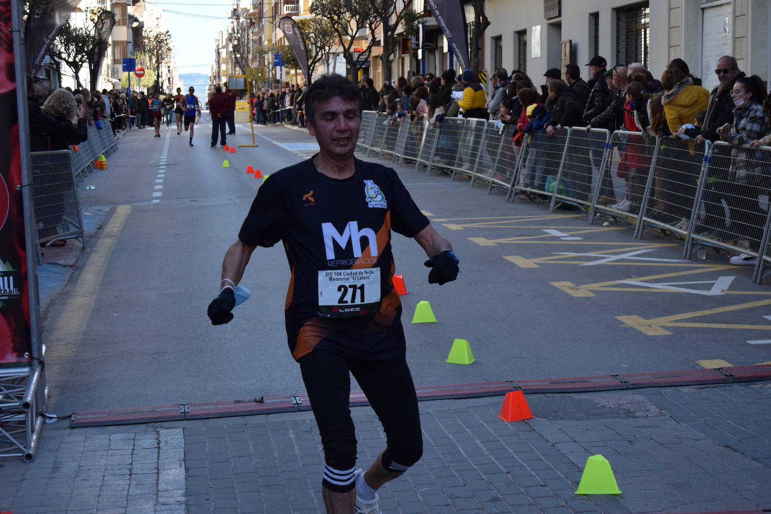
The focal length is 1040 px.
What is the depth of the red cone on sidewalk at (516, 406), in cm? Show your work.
Edge pixels: (498, 416), (533, 416)
Physical size ≈ 18.3 cm
Size in the image = 533 − 498 = 35 px
Distance = focal length × physical size ÷ size in the image = 1040 × 18.3 ÷ 35 = 543.8 cm
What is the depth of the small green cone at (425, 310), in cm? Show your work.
Edge pixels: (412, 320), (437, 320)
Physical size ≈ 19.0 cm
Size in the image = 437 − 412 = 25 px
Distance = focal length × physical size ÷ size in the image = 1040 × 19.0 ÷ 25 = 790.4 cm
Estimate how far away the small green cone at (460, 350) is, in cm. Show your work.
Edge pixels: (446, 360), (475, 360)
Physical size ≈ 18.7 cm
Size in the image = 475 − 446 = 29 px
Distance = focal length × physical size ÷ size in the image = 1040 × 18.7 ÷ 29 = 670.6 cm
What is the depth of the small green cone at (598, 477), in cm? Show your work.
Edge pixels: (575, 492), (621, 492)
Physical size ≈ 19.7 cm
Size in the image = 621 − 575 = 46 px
Distance = focal length × physical size ÷ size in the image = 1040 × 19.7 ÷ 46 = 445.4 cm
